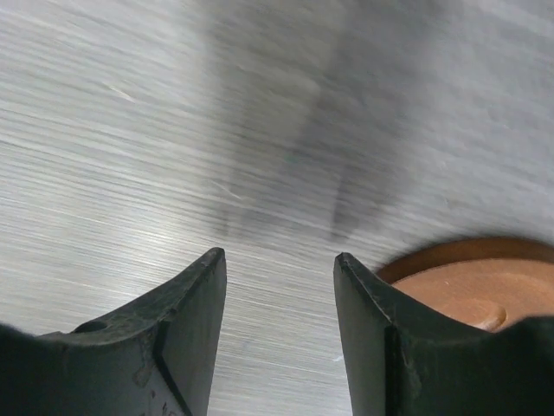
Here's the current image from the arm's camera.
Input: Quick one: fingertip distance to the wood coaster seen at (496, 281)? Roughly is fine.
Output: Roughly 9 centimetres.
